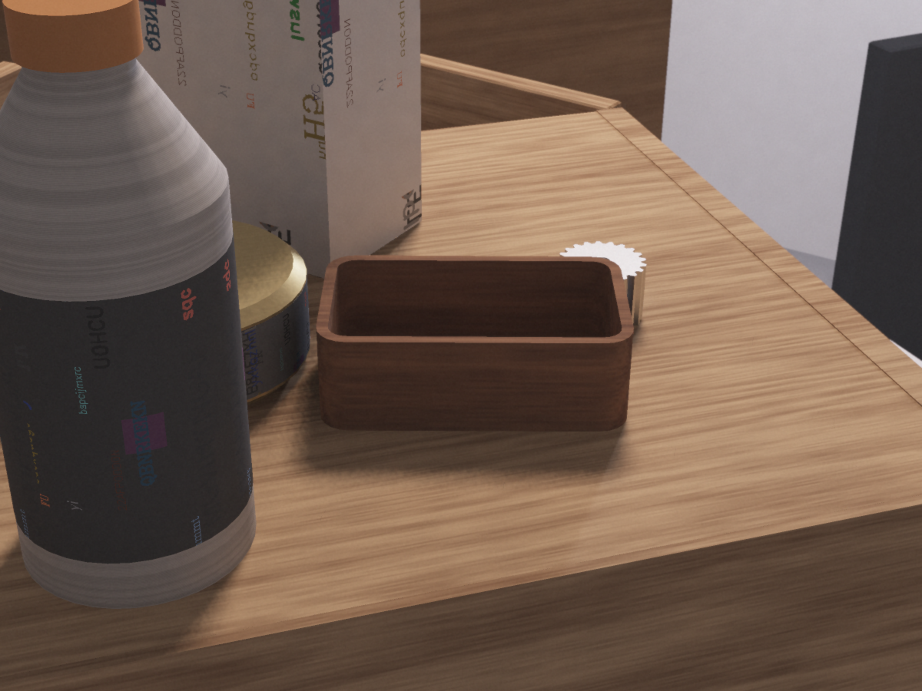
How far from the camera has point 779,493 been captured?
16.69 inches

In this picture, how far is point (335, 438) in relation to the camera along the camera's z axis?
448mm

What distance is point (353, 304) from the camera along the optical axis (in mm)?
491

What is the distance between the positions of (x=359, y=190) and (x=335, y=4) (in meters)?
0.07

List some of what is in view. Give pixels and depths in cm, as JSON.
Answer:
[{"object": "bottle", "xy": [116, 321], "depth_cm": 33.6}]

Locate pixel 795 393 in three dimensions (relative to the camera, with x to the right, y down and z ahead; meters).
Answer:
(0.109, 0.016, 0.472)

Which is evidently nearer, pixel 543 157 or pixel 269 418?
pixel 269 418

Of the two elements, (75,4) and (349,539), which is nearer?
(75,4)

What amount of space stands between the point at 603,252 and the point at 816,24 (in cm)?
284.9

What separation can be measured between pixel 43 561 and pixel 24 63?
132mm

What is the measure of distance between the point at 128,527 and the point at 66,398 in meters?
0.04

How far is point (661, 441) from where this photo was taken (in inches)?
17.60

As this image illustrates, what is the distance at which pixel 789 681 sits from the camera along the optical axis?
1.443 feet

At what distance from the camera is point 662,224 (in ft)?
1.92

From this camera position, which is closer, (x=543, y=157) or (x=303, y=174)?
(x=303, y=174)

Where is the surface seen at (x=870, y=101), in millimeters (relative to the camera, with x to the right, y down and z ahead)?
(750, -446, 2641)

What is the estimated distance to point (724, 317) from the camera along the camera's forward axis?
1.695 ft

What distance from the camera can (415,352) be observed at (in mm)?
437
